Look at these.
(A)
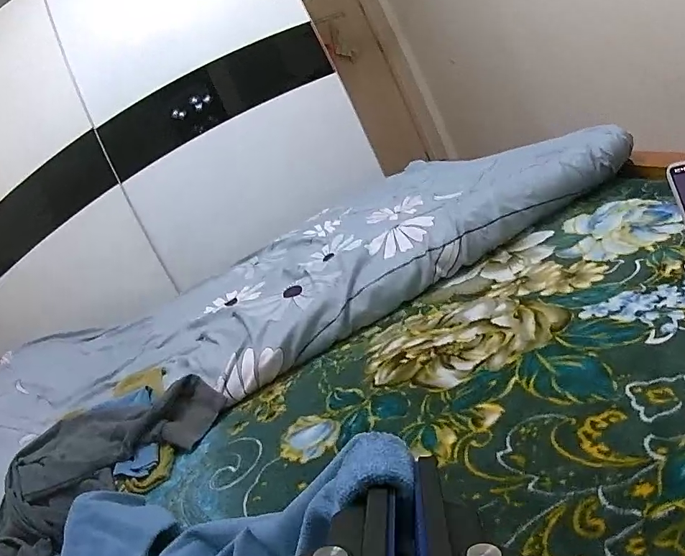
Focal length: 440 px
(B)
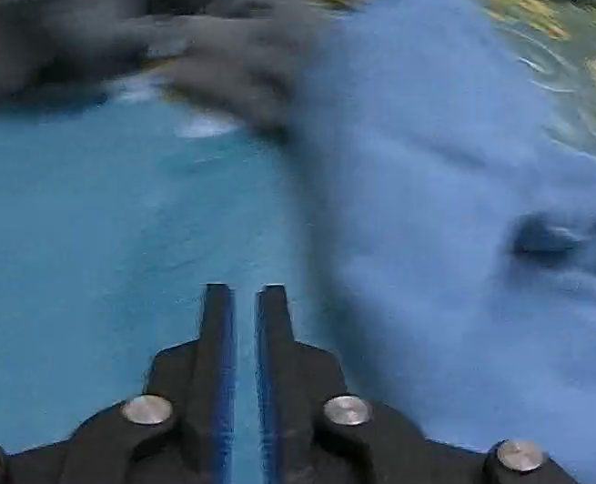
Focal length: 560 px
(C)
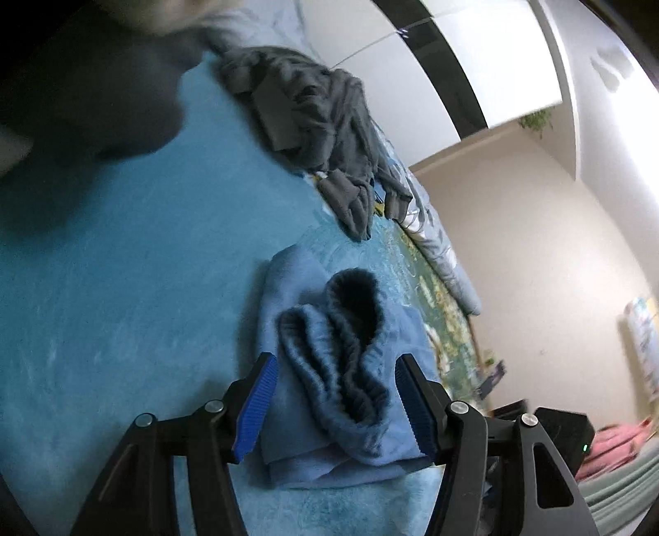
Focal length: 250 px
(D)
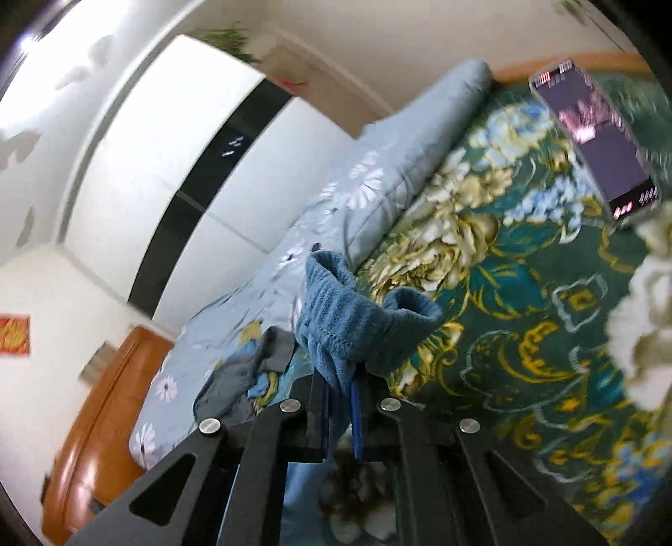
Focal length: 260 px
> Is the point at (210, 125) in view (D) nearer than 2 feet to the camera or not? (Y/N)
N.
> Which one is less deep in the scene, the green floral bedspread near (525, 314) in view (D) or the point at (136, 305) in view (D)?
The green floral bedspread near (525, 314) in view (D).
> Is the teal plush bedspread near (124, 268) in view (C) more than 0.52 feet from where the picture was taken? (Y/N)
N.
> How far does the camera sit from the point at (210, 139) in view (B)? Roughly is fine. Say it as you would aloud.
One foot.
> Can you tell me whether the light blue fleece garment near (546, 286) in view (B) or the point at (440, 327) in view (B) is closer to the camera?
The point at (440, 327) in view (B).
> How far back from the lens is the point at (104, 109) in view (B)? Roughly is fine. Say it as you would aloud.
One foot.
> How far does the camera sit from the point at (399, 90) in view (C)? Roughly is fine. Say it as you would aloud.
Four feet.
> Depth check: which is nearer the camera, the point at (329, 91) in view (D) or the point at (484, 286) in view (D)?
The point at (484, 286) in view (D).
